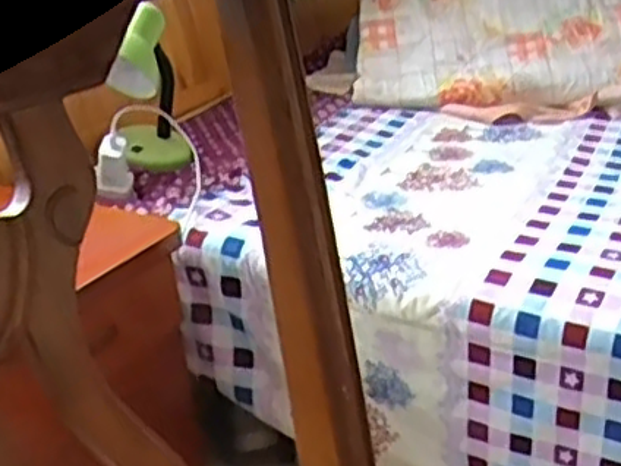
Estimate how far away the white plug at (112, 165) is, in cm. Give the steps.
Endpoints: (110, 133), (117, 199)
Real span ~ 9.8 cm
Span in pixels = sqrt((117 - 110)**2 + (199 - 133)**2) = 66 px
Focal length ~ 860 px
Distance from the camera = focal length * real span / span in pixels = 860 * 9.8 / 66 = 127.7 cm
